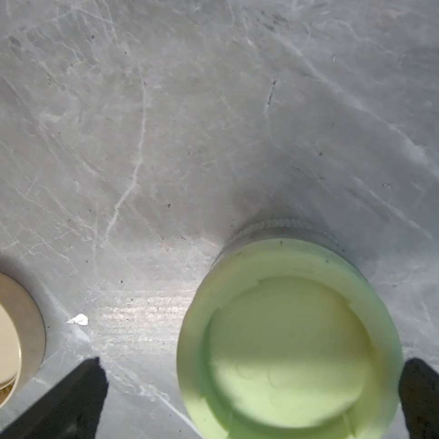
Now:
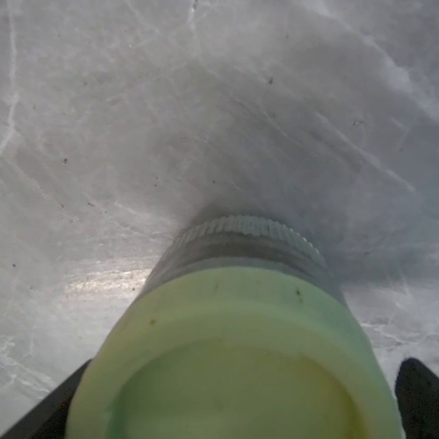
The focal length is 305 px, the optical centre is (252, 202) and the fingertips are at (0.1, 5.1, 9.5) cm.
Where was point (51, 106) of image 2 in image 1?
[164, 167]
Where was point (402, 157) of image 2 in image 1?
[421, 212]
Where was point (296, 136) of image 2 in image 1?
[338, 193]
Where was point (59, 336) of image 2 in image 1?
[147, 340]
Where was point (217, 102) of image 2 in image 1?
[280, 167]
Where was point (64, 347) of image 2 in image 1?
[150, 349]
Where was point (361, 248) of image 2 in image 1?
[389, 281]
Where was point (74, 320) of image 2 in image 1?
[161, 328]
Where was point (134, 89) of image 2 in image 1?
[222, 157]
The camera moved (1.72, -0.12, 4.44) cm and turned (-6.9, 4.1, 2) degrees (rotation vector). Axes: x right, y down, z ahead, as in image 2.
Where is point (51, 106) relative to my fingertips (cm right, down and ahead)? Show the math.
Match in image 1: (164, 167)
Lens distortion: small
Without the rotation = (164, 167) rotated by (6.9, -4.1, -2) degrees = (136, 131)
Parallax in x = 136 - 51 = 85 px
Pixels from centre = 136 - 252 = -116 px
Depth = (focal length * move right - pixels from centre * move ahead) / parallax = (305 * 1.72 - (-116) * 4.44) / 85 = (524.6 - (-515.04)) / 85 = 1039.64 / 85 = 12.2 cm
Right of the camera: about -8.0 cm
Down from the camera: about -3.6 cm
From the fingertips = (right, down, depth) - fingertips = (-8.0, -3.6, 12.2) - (0.1, 5.1, 9.5) = (-8.1, -8.7, 2.7) cm
Between the fingers? no
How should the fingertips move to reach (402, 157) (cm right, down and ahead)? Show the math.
Match in image 1: (421, 212)
Lens distortion: small, but non-square pixels can throw off triangulation
Depth by eye: about 12.8 cm
Right of the camera = (x - centre x) * depth / focal length = (402 - 252) * 12.8 / 305 = 6.3 cm
Down from the camera = (y - centre y) * depth / focal length = (157 - 202) * 12.8 / 305 = -1.9 cm
From the fingertips = (right, down, depth) - fingertips = (6.3, -1.9, 12.8) - (0.1, 5.1, 9.5) = (6.2, -7.0, 3.3) cm
Between the fingers? no
